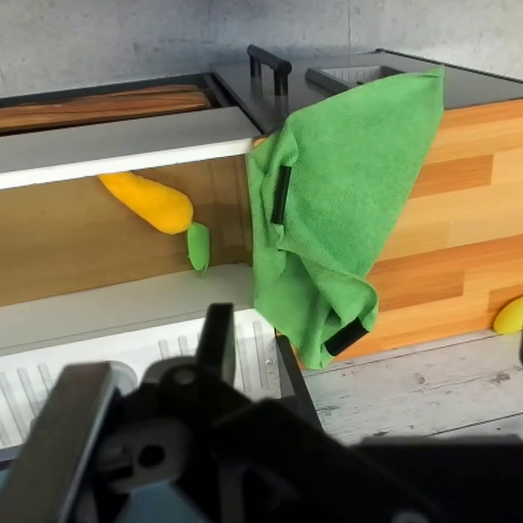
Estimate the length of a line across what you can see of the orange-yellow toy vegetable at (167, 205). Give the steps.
Actual size ≈ 4.4 cm
Edge pixels: (150, 225), (180, 191)
Apparent size = √((180 - 150)² + (225 - 191)²) = 45 px
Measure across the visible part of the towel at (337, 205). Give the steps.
Actual size ≈ 14.1 cm
Edge pixels: (247, 176), (395, 225)
Apparent size = √((395 - 247)² + (225 - 176)²) = 156 px
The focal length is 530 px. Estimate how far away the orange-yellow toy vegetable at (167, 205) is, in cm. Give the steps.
Distance from the camera = focal length · actual size / apparent size = 530 · 4.4 / 45 = 51.8 cm
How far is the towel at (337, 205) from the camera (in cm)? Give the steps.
Distance from the camera = focal length · actual size / apparent size = 530 · 14.1 / 156 = 47.9 cm
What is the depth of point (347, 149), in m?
0.452
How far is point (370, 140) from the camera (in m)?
0.454
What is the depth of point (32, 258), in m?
0.545
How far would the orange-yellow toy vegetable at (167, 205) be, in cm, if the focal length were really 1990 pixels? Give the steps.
Distance from the camera = focal length · actual size / apparent size = 1990 · 4.4 / 45 = 194.6 cm
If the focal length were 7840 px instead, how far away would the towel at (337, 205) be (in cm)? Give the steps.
Distance from the camera = focal length · actual size / apparent size = 7840 · 14.1 / 156 = 708.6 cm
